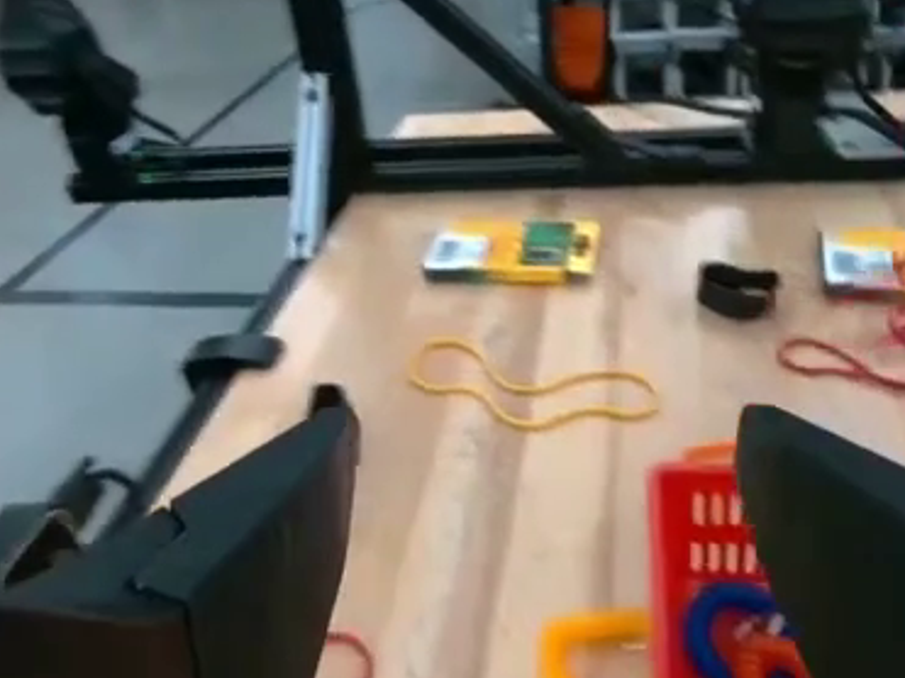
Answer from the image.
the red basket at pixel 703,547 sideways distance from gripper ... 3 in right.
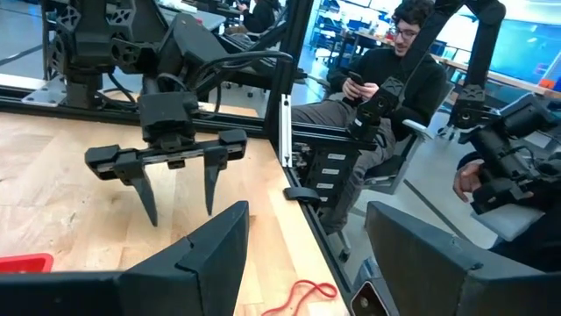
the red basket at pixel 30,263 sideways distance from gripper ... 8 in left.
